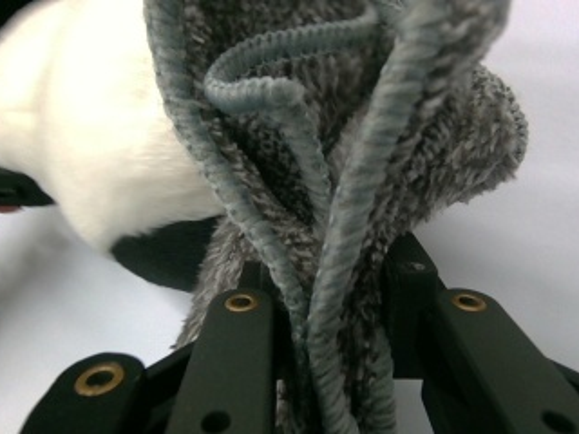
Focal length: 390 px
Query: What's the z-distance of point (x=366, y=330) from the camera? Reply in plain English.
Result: Seen from the camera, point (x=366, y=330) lies at a depth of 7.7 centimeters.
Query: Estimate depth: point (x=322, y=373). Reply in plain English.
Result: The range from the camera to point (x=322, y=373) is 7.2 centimeters.
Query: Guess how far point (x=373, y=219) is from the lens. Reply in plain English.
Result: Looking through the camera, point (x=373, y=219) is about 7.4 centimeters away.
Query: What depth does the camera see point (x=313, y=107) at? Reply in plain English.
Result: From where the picture was taken, point (x=313, y=107) is about 8.0 centimeters away.
